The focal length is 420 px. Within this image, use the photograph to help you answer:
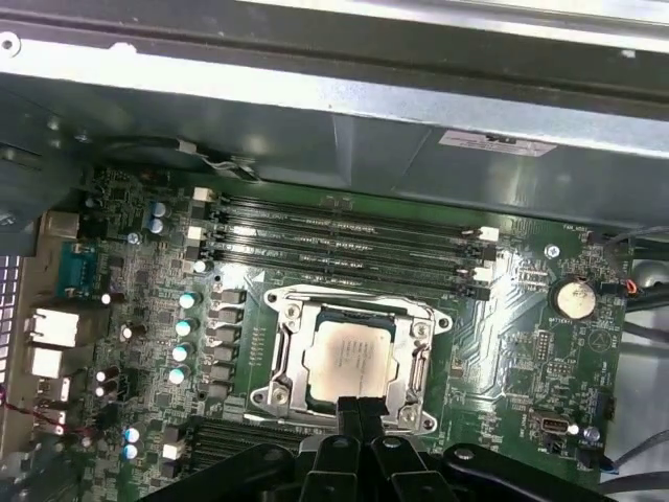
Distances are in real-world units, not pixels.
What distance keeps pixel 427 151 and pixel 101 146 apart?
0.142 meters

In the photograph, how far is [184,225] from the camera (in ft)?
0.763

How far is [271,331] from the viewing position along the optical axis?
9.07 inches

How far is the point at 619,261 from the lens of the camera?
0.223 m

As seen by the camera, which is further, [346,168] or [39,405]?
[39,405]

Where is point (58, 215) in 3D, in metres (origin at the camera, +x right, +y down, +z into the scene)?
(-0.140, -0.021, 0.209)

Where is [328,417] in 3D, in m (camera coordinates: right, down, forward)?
(-0.002, 0.088, 0.226)

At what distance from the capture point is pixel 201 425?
8.98 inches

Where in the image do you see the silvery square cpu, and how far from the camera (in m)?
(349,359), 0.221 m

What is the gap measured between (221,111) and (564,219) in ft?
0.586

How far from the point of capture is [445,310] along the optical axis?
0.744 ft

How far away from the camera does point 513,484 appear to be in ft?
0.313

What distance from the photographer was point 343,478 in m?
0.091

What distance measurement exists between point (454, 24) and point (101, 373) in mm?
234

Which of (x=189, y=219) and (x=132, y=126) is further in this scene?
(x=189, y=219)

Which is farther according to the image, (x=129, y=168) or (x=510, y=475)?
(x=129, y=168)

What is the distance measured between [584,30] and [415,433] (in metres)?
0.204

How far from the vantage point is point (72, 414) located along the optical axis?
8.83 inches
